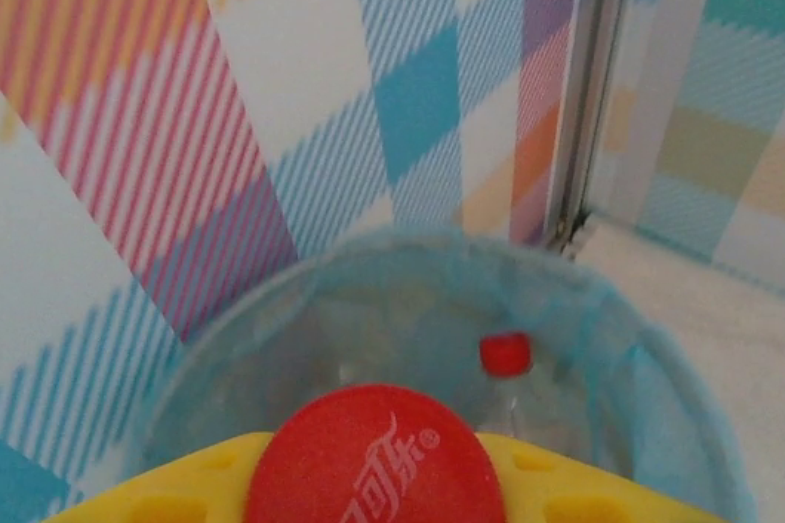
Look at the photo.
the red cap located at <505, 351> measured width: 3.0 cm
